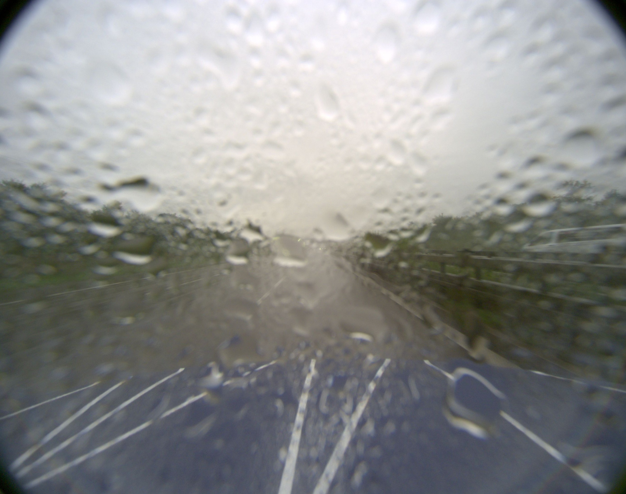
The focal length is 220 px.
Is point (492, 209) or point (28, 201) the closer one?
point (28, 201)

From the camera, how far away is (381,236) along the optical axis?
41.2 feet

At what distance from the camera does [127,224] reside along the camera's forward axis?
23.7m

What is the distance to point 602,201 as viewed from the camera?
2262 centimetres

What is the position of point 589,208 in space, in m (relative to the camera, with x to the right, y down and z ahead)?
(29.93, -4.46, 23.91)

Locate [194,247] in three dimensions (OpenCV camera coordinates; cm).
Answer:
(-1834, -37, 3362)

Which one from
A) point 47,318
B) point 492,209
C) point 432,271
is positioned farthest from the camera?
point 492,209

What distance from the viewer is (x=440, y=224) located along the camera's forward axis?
1941 inches

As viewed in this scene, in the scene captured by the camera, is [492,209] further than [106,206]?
Yes

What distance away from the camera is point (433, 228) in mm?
53155

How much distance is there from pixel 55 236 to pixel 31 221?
68.9 inches

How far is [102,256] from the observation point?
738 inches

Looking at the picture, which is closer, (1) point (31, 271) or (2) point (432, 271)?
(2) point (432, 271)

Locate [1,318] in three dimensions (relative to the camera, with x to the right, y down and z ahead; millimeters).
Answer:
(-8177, 1807, 5741)

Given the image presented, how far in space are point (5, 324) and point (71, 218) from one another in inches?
758

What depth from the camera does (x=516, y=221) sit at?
32.4m

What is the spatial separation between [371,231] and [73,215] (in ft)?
81.6

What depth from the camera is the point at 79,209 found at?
62.7ft

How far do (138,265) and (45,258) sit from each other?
20.4 ft

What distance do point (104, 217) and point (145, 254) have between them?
4750 millimetres

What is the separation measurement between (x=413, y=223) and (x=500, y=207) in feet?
120

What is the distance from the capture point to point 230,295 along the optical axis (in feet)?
25.8

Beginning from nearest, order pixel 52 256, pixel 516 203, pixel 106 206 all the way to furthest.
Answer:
pixel 52 256, pixel 106 206, pixel 516 203
